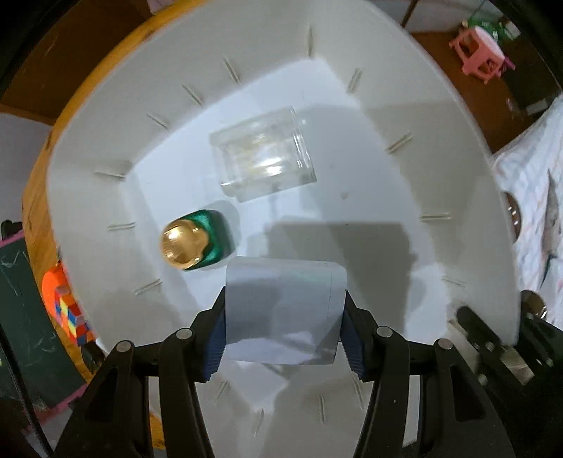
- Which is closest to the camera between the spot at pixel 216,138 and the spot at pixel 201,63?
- the spot at pixel 201,63
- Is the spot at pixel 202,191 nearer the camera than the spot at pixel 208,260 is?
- no
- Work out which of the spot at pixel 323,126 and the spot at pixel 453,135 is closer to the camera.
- the spot at pixel 453,135
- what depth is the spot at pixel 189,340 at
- 6.8 cm
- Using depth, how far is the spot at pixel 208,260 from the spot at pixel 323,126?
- 13.1 cm
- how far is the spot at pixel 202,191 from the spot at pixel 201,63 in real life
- 10.3 cm
